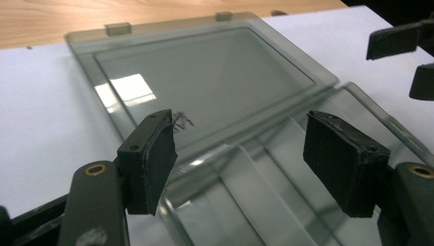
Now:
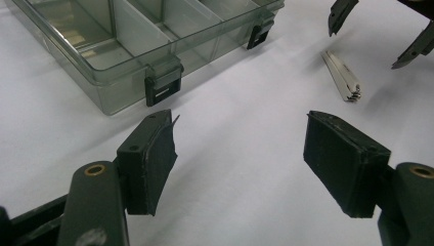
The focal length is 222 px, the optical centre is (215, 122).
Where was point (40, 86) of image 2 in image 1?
out of view
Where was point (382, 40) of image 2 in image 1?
out of view
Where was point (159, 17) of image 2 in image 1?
[319, 214]
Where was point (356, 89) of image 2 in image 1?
out of view
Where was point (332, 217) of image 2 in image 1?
out of view
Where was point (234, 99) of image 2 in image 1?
out of view
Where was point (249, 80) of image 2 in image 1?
out of view
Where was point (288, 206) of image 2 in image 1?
out of view
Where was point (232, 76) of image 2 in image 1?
out of view
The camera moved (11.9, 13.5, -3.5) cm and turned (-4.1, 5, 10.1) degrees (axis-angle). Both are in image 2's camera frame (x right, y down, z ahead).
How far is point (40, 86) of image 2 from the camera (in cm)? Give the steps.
In image 1: out of view, so can't triangulate
Depth by eye ≈ 14.0 cm
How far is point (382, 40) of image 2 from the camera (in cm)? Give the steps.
In image 1: out of view, so can't triangulate
Depth by eye ≈ 31.3 cm
